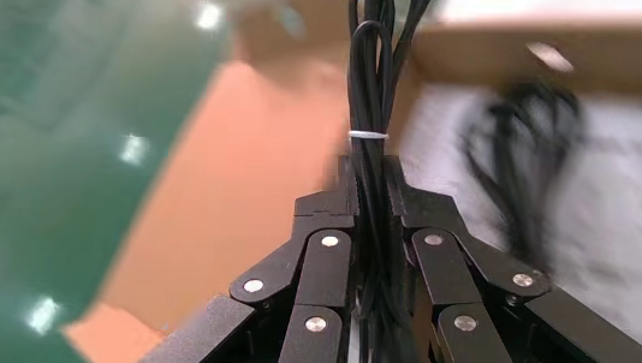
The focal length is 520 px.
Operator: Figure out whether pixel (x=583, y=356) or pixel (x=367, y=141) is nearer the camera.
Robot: pixel (x=583, y=356)
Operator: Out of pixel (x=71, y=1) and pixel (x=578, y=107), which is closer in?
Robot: pixel (x=578, y=107)
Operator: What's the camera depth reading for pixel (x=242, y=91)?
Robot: 37.7 centimetres
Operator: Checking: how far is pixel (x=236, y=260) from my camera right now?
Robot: 32.1 centimetres
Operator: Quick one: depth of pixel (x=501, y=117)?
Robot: 29.7 centimetres
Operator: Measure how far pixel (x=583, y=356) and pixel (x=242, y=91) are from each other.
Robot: 32.1 centimetres
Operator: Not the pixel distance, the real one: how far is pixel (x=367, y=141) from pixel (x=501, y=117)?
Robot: 17.9 centimetres
